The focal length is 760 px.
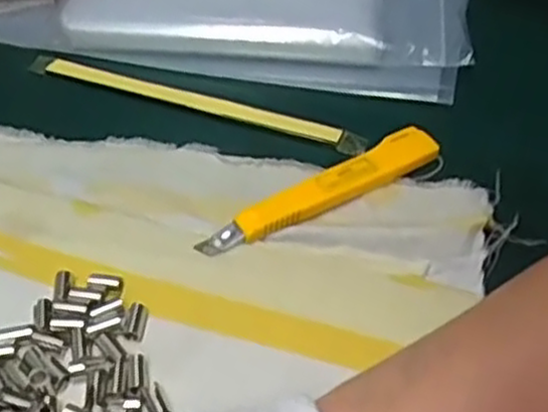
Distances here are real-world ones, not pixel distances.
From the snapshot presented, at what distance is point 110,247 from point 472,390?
0.179m

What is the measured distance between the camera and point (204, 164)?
0.390m

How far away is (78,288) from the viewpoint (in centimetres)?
33.1

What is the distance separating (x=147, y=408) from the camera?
11.56 inches

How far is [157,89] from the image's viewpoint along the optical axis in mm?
428

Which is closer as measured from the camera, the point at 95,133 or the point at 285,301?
the point at 285,301

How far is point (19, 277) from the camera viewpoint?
336 mm

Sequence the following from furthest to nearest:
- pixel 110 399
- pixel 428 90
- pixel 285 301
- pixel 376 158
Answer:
pixel 428 90 → pixel 376 158 → pixel 285 301 → pixel 110 399

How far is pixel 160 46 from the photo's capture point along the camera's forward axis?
1.478 ft

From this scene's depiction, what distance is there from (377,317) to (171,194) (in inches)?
4.67

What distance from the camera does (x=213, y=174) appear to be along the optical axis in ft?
1.268

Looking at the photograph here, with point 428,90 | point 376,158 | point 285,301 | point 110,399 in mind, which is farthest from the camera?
point 428,90

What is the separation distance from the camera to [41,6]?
479 millimetres

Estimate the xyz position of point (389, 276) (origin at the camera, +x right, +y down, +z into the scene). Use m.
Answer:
(0.051, 0.031, 0.339)

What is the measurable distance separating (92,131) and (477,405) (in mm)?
252

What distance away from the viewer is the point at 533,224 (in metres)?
0.364

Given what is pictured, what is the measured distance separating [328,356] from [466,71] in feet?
0.640

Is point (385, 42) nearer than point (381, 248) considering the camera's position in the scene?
No

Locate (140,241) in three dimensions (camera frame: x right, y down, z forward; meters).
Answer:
(-0.062, 0.016, 0.353)

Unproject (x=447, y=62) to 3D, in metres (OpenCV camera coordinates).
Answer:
(0.098, -0.080, 0.427)

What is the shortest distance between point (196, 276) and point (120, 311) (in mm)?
37

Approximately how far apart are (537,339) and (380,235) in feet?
0.328

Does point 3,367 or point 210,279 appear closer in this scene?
point 3,367
